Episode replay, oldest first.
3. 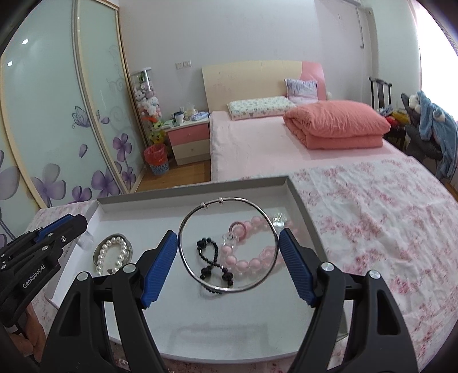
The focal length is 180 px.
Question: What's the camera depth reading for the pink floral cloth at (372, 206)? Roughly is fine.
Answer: Roughly 20cm

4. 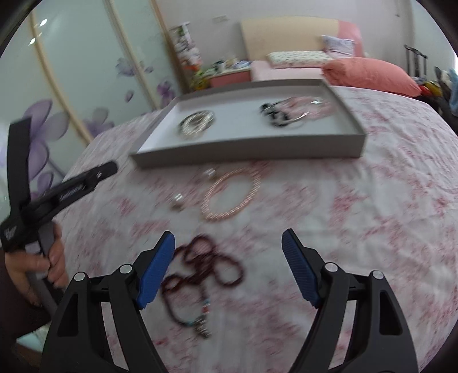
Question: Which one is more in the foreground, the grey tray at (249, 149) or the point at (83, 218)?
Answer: The grey tray at (249, 149)

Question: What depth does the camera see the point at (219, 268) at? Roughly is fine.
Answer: Roughly 14cm

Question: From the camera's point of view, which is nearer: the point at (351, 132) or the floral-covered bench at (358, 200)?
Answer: The floral-covered bench at (358, 200)

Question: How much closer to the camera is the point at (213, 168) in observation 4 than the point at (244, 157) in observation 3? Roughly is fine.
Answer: 80cm

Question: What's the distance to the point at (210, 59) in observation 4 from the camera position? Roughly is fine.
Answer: Roughly 177cm

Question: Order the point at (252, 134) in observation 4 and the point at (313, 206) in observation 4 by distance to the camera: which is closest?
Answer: The point at (313, 206) in observation 4

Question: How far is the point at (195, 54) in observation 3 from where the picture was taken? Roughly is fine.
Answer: Roughly 157cm

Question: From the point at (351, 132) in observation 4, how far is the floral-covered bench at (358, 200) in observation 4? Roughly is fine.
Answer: Roughly 11cm

